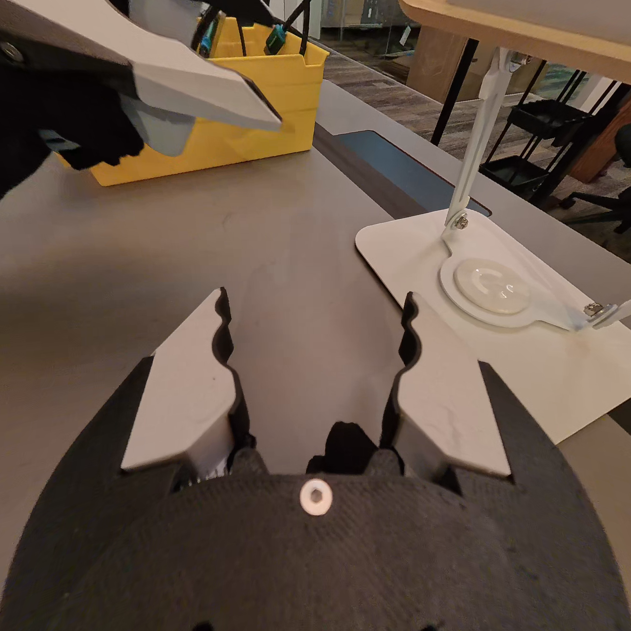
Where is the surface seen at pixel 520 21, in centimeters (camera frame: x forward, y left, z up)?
(12.2, -9.4, 13.5)

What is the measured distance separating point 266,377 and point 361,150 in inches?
14.59

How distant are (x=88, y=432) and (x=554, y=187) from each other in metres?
2.06

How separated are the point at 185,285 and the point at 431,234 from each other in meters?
0.24

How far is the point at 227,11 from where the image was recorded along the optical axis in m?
0.15

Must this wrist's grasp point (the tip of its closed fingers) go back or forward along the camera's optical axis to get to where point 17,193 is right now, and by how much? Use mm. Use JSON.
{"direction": "forward", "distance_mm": 128}

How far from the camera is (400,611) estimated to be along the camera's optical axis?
0.124ft

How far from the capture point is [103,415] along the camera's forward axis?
68 millimetres

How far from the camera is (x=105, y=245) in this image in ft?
0.80

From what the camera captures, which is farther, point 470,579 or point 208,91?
point 208,91

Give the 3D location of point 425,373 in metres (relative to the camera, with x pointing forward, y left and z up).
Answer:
(0.082, -0.034, -0.018)

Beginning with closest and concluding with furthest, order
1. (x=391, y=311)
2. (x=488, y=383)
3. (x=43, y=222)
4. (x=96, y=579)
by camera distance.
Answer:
(x=96, y=579), (x=488, y=383), (x=391, y=311), (x=43, y=222)

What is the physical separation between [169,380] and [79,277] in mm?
214

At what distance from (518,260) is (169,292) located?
32.5 centimetres

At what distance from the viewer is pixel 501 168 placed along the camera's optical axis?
1774 millimetres

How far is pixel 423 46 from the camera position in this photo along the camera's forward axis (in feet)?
8.38

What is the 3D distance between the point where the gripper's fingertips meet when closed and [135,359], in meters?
0.14

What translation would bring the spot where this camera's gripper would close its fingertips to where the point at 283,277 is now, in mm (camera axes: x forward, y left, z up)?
(82, 29, 19)

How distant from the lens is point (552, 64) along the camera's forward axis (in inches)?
141.54

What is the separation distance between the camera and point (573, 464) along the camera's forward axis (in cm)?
16.0

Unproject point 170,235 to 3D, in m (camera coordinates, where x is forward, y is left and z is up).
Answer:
(0.258, 0.141, 0.078)

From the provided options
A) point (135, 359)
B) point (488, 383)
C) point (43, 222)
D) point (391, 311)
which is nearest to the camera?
point (488, 383)

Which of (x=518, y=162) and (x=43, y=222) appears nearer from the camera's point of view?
(x=43, y=222)

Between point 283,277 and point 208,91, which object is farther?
point 283,277

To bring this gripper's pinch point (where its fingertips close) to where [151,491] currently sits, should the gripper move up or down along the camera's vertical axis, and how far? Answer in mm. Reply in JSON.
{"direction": "down", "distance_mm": 50}

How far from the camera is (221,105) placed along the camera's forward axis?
12.4 cm

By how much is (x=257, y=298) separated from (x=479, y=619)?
203 mm
